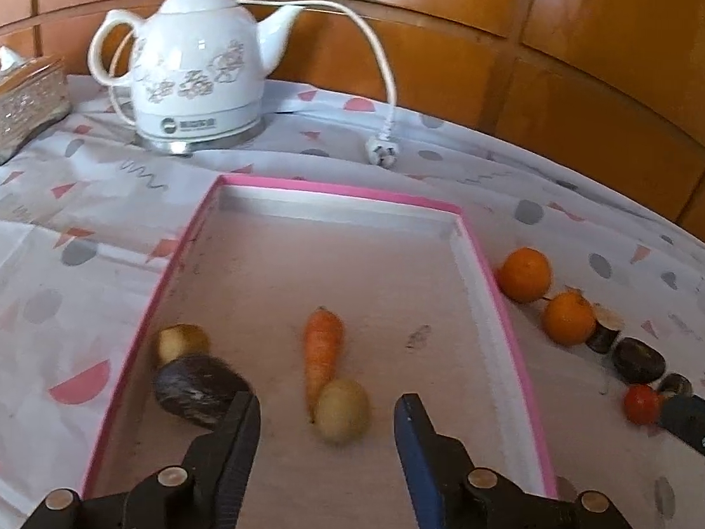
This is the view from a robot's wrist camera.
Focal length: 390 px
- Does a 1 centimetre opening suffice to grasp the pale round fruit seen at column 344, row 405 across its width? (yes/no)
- No.
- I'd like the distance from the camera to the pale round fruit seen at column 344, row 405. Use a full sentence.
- The pale round fruit seen at column 344, row 405 has a depth from the camera of 16.5 centimetres.
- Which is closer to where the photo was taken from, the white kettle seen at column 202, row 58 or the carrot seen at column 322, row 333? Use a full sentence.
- Depth-wise, of the white kettle seen at column 202, row 58 and the carrot seen at column 322, row 333, the nearer is the carrot.
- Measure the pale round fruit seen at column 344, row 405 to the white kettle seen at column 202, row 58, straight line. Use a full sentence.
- The distance of the pale round fruit seen at column 344, row 405 from the white kettle seen at column 202, row 58 is about 32.5 centimetres.
